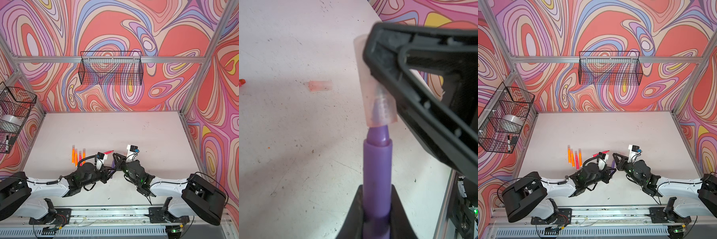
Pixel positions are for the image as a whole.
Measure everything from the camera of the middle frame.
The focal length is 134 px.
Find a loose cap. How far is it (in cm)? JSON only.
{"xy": [319, 85], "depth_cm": 21.6}
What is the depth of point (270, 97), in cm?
17.5
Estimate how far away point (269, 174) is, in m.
0.14
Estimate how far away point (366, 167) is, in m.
0.06
